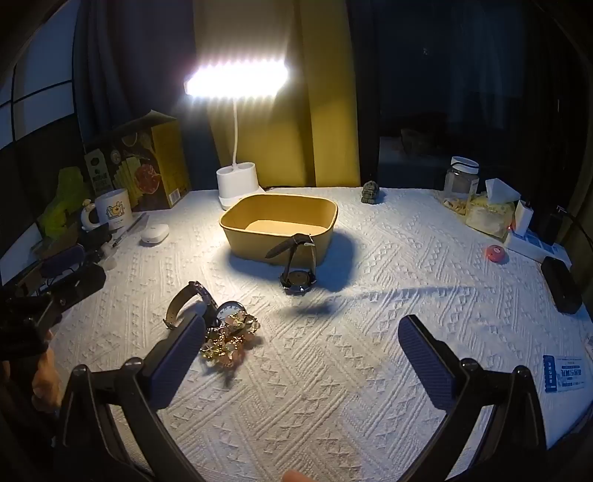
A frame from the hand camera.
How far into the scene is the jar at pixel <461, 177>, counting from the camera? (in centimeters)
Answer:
about 36.6 centimeters
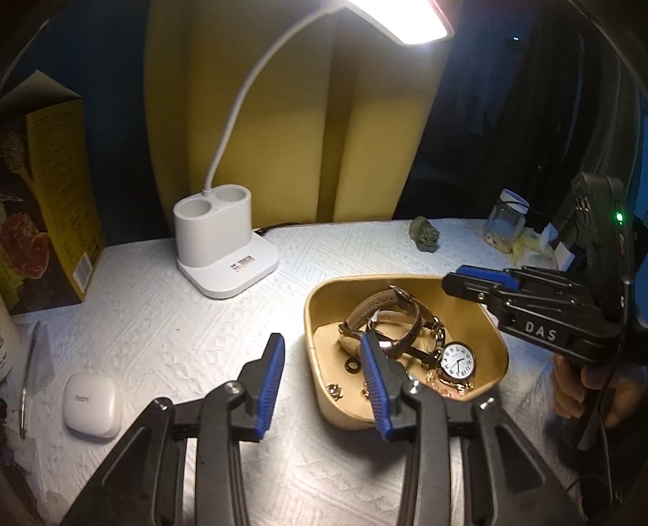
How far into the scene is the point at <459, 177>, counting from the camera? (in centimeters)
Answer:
about 71.2 centimeters
